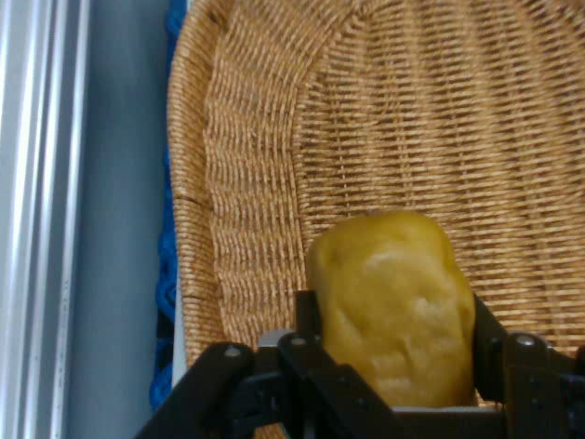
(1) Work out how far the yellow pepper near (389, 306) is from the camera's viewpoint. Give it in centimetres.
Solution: Maybe 15.1 cm.
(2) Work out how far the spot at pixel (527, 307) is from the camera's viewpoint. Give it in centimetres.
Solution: Maybe 28.2 cm.
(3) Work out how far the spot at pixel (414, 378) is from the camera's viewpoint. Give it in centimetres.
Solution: Maybe 14.6 cm.
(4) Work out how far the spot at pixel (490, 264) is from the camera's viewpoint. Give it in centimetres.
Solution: Maybe 29.1 cm.
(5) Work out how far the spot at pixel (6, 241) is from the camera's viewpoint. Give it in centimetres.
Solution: Maybe 48.0 cm.
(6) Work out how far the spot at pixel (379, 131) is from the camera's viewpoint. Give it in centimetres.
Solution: Maybe 31.8 cm.
